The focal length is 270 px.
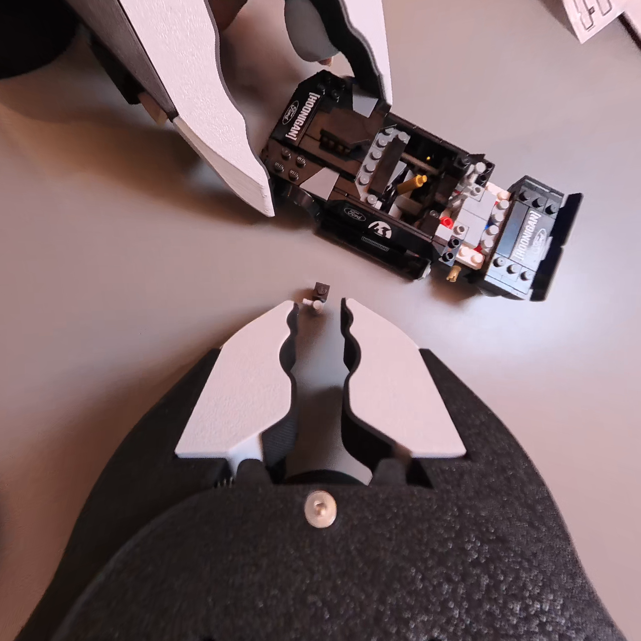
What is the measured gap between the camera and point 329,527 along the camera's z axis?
0.05m

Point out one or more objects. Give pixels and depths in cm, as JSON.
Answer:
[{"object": "printed sheet", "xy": [596, 17], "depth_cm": 18.6}]

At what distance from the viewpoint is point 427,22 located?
18.1 cm

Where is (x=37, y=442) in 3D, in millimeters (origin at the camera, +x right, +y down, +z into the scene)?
(-144, 62, 137)

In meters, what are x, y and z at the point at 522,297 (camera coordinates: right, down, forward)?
(0.104, -0.012, 0.138)

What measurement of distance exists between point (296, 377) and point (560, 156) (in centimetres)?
22.5

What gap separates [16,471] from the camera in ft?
0.44

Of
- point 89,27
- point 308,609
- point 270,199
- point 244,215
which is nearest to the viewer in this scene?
point 308,609

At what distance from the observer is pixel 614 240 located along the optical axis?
177 mm

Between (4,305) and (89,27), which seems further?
(4,305)

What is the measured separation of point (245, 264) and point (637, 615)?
0.989 ft

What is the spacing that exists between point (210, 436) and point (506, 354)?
17.0cm

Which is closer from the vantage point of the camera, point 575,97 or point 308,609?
point 308,609

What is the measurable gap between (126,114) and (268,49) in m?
0.10

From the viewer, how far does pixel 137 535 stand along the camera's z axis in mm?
46

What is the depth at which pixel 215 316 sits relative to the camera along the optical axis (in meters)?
0.15

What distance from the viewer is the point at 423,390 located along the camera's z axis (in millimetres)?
79

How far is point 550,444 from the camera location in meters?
0.16
